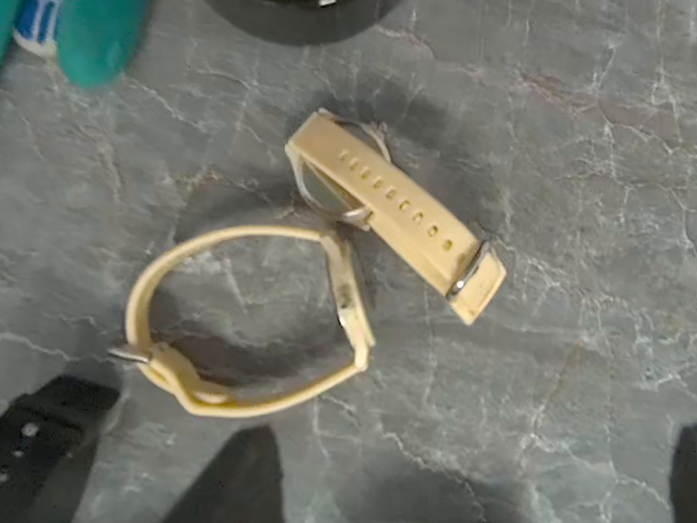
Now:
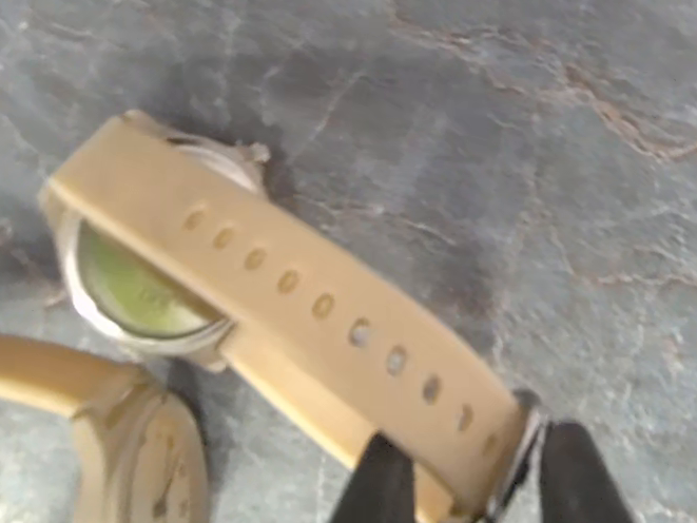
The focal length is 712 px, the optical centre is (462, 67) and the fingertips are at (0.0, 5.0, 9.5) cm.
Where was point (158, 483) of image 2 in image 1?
[356, 275]
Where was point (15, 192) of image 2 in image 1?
[258, 164]
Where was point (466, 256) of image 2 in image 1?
[485, 172]
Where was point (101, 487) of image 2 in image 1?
[340, 258]
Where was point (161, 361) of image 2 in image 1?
[343, 227]
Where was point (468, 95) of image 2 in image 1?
[474, 92]
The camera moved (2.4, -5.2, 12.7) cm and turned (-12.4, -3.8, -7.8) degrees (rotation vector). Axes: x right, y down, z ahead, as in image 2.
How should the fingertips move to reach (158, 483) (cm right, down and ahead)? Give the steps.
In image 1: (356, 275)
Lens distortion: small
With the camera's turn undone = (356, 275) rotated by (12.4, 3.8, 7.8) degrees = (391, 102)
Disparity in y = 102 - 483 = -381 px
Pixels from centre = 102 - 67 = 35 px
Depth = (focal length * move down - pixels from centre * move ahead) / disparity = (712 * (-5.2) - 35 * 12.7) / (-381) = (-3702.4 - 444.5) / (-381) = -4146.9 / (-381) = 10.9 cm
Right of the camera ~ -4.7 cm
Down from the camera ~ 6.0 cm
From the fingertips = (right, down, depth) - fingertips = (-4.7, 6.0, 10.9) - (0.0, 5.0, 9.5) = (-4.7, 1.0, 1.4) cm
If I closed now, would that point be between the fingertips? maybe
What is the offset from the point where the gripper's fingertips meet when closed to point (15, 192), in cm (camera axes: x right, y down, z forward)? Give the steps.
In image 1: (258, 164)
Lens distortion: small
With the camera's turn undone = (258, 164) rotated by (12.4, 3.8, 7.8) degrees = (308, -16)
Disparity in x = 308 - 15 = 293 px
Pixels from centre = 308 - 462 = -154 px
Depth = (focal length * move right - pixels from centre * move ahead) / disparity = (712 * 2.4 - (-154) * 12.7) / 293 = (1708.8 - (-1955.8)) / 293 = 3664.6 / 293 = 12.5 cm
Right of the camera = (x - centre x) * depth / focal length = (15 - 462) * 12.5 / 712 = -7.8 cm
Down from the camera = (y - centre y) * depth / focal length = (192 - 67) * 12.5 / 712 = 2.2 cm
From the fingertips = (right, down, depth) - fingertips = (-7.8, 2.2, 12.5) - (0.0, 5.0, 9.5) = (-7.8, -2.8, 3.0) cm
If I closed now, would that point be between the fingertips? no
